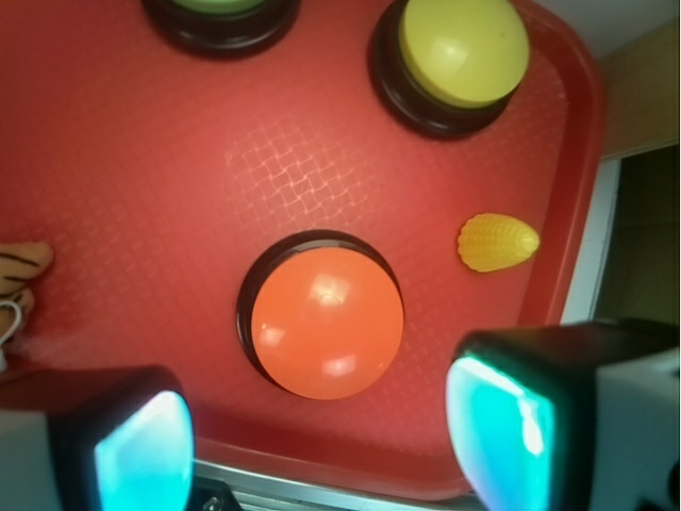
Dragging the mouse pointer from the yellow-capped button at pixel (464, 48) to the round orange button at pixel (327, 319) in this image, which way would it move, left or right?

left

Which sits closer to the frame's right border: the yellow-capped button at pixel (464, 48) or the round orange button at pixel (327, 319)?

the yellow-capped button

